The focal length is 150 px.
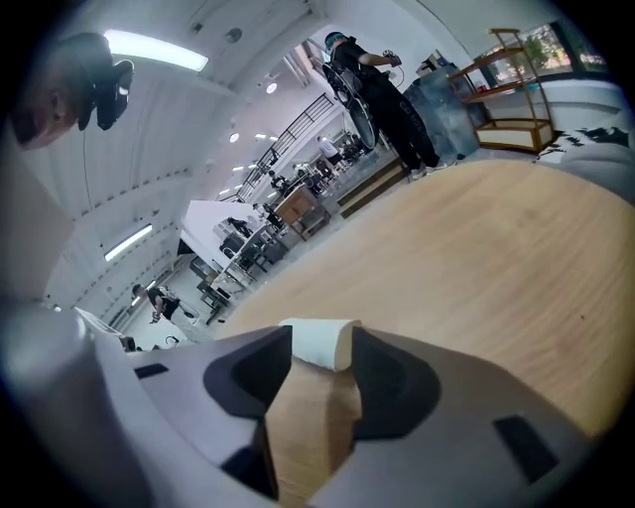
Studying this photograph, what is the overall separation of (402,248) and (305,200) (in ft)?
7.335

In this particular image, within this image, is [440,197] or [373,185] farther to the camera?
[373,185]

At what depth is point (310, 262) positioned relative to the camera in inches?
13.80

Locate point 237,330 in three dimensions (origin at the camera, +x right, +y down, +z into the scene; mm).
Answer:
(-244, 220, 373)

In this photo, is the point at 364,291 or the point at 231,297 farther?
the point at 231,297

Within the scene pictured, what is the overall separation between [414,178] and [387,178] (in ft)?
1.230

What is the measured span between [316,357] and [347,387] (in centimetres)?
3.6

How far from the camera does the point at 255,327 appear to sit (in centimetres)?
30.3

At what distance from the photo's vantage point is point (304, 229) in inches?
108.16

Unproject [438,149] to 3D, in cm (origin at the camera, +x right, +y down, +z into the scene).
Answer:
(122.9, -112.2, 115.3)

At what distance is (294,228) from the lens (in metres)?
2.504

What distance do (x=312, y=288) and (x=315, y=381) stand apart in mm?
151

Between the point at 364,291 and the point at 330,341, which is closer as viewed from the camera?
the point at 330,341

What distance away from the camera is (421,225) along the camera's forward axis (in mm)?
167

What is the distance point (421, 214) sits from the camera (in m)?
0.181

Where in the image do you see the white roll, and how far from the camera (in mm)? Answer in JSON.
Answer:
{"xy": [316, 340], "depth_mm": 117}

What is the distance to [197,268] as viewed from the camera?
4426 mm

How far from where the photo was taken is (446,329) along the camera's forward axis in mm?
79
